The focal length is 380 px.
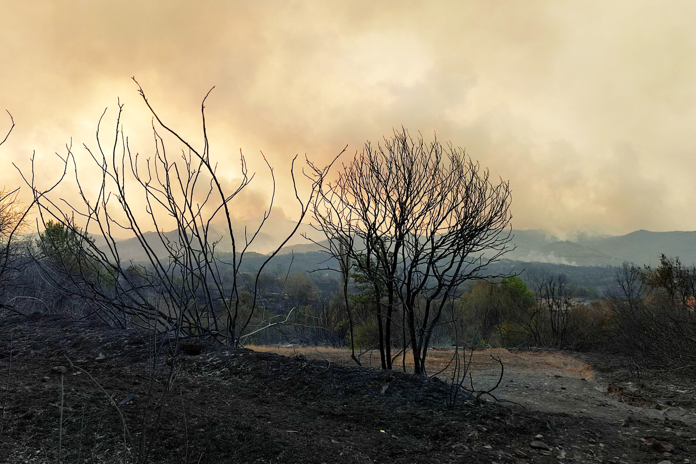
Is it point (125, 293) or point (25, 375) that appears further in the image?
point (125, 293)

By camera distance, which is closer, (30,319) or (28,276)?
(30,319)

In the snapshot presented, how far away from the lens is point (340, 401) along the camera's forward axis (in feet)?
11.8

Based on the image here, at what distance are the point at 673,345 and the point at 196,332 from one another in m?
8.87

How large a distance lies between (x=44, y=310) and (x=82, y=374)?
6.15m

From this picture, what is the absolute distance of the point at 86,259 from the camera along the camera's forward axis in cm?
397

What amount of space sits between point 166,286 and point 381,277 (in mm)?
3093

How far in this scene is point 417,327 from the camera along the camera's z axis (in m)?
7.83

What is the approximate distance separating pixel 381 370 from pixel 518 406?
1985 millimetres

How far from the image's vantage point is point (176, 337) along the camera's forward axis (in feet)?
5.49

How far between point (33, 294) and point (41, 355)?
24.3 feet

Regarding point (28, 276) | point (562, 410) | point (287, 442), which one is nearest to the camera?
point (287, 442)

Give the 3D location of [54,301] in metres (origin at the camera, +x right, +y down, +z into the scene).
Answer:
(-5.52, 1.32, 7.22)

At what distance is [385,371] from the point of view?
14.2 ft

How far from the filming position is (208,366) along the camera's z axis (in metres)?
4.15

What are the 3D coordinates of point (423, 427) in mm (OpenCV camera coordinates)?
(623, 1600, 3145)

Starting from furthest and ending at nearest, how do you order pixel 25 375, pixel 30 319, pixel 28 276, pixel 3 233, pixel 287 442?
pixel 3 233 → pixel 28 276 → pixel 30 319 → pixel 25 375 → pixel 287 442

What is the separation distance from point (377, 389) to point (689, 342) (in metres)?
7.26

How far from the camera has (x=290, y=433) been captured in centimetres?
271

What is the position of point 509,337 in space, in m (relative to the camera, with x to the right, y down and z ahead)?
(10.71, 7.02, 25.52)

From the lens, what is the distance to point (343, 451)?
257cm

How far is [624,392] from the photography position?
1040 centimetres

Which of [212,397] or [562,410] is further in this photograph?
[562,410]
